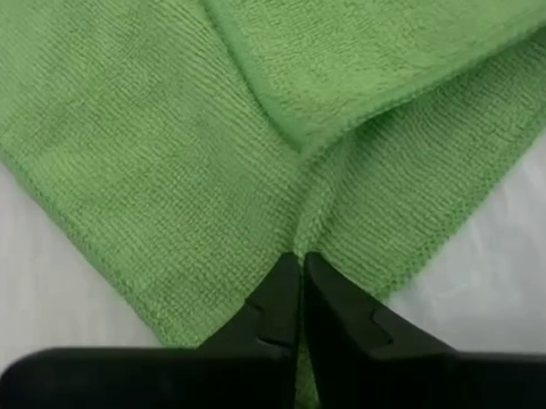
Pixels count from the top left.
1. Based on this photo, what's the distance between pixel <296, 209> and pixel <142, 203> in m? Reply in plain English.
Approximately 0.047 metres.
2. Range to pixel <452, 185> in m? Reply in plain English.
It's 0.109 metres away.
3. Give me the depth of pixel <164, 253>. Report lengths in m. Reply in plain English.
Depth: 0.108 metres.
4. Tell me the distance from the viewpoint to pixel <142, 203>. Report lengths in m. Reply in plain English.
Close to 0.113 metres.
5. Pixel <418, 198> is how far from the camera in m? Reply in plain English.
Roughly 0.108 metres.
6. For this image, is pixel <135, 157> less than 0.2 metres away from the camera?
Yes.
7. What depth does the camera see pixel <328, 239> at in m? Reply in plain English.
About 0.108 metres from the camera.
